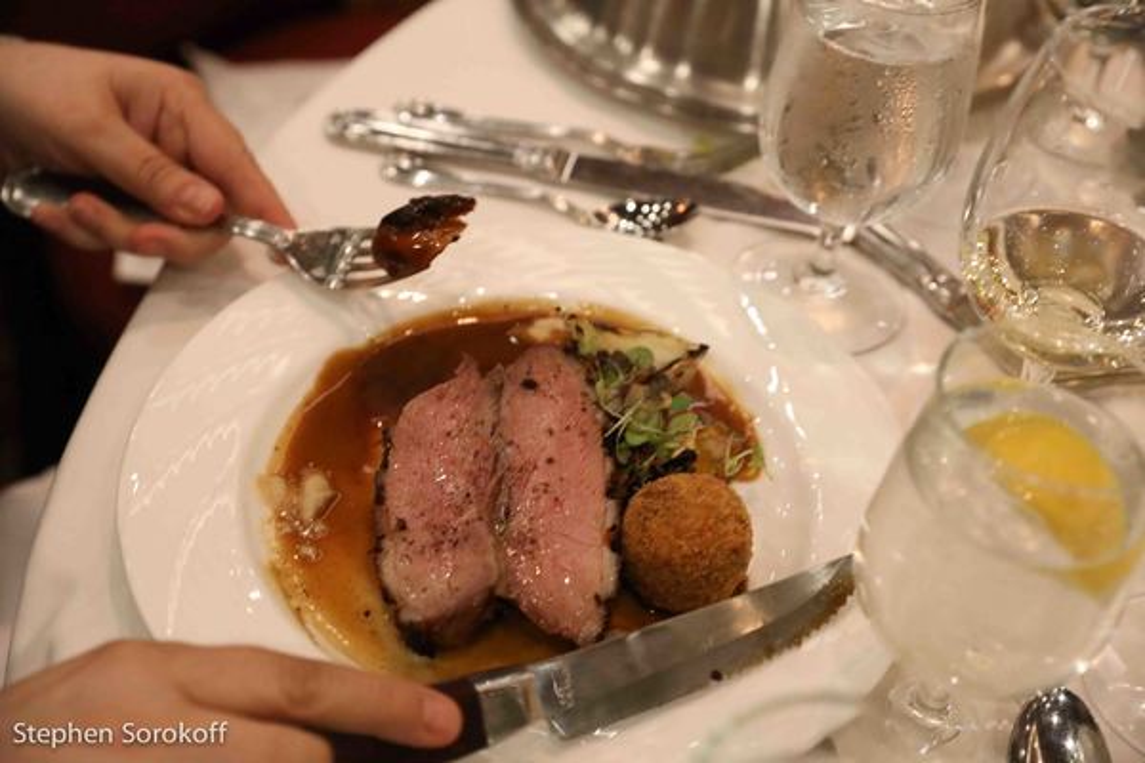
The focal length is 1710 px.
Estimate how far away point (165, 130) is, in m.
0.72
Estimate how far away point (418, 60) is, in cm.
84.3
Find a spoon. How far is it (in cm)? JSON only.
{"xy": [603, 218], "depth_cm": 73.6}
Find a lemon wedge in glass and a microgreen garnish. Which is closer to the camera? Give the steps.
Lemon wedge in glass: pixel (1063, 491), depth: about 46.4 cm
Microgreen garnish: pixel (657, 412), depth: about 64.4 cm
Comparison: 46.4 < 64.4
Answer: lemon wedge in glass
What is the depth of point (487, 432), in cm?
64.1
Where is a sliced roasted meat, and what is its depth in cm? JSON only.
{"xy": [556, 496], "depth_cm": 61.5}
